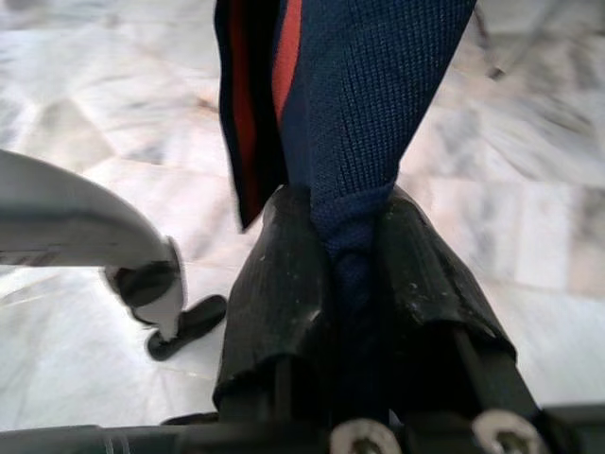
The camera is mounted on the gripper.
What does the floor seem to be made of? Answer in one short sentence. The floor seems to be made of marble or stone tiles.
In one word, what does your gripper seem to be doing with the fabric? Gripping
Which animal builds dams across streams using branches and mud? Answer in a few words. The beaver
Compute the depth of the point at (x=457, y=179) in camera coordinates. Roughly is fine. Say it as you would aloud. ninety-eight centimetres
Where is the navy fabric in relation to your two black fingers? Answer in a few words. Pinched between them
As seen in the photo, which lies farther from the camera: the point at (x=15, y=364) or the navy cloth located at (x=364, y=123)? the point at (x=15, y=364)
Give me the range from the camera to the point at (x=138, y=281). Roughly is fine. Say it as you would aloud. forty-seven centimetres
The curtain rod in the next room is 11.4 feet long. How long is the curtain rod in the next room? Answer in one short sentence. The curtain rod is 11.4 feet long.
